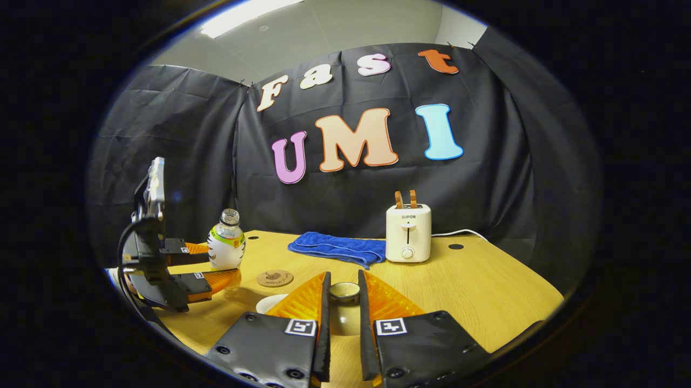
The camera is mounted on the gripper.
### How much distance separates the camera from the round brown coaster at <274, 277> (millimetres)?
Around 363 mm.

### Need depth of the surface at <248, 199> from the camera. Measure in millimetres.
Around 1095 mm.

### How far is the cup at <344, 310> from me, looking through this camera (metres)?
Around 0.092 m.

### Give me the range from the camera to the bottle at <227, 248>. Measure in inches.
Around 7.6 in.

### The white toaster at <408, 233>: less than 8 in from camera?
No.

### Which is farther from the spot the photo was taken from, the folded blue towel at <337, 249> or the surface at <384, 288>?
The folded blue towel at <337, 249>.

